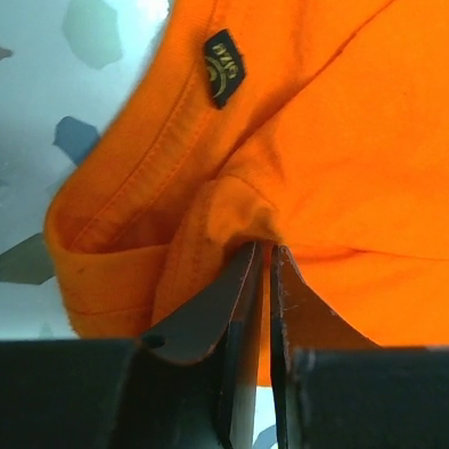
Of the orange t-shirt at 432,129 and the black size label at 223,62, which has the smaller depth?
the black size label

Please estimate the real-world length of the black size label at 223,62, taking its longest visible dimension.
~1.8cm

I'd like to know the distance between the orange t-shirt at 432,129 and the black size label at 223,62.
~8.6cm

